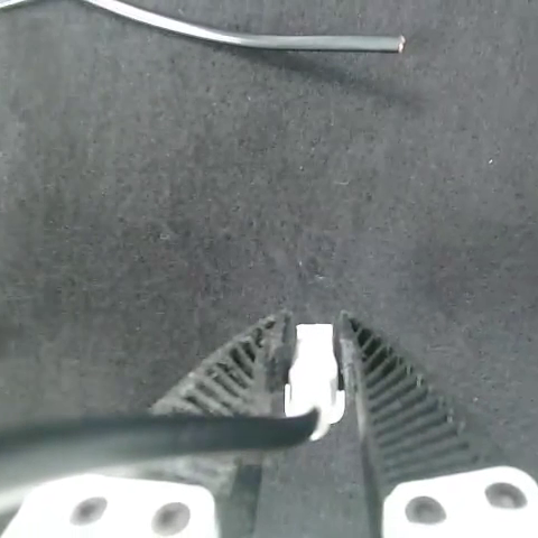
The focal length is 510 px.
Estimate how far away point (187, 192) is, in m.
0.181
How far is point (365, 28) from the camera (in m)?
0.172
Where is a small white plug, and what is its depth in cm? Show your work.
Location: (313, 381)
Endpoints: (287, 382), (339, 382)
Apparent size = 339 - 287 = 52 px
Physical size ≈ 1.2 cm
Depth = focal length × physical size / apparent size = 510 × 1.2 / 52 = 11.8 cm
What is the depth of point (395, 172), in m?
0.177
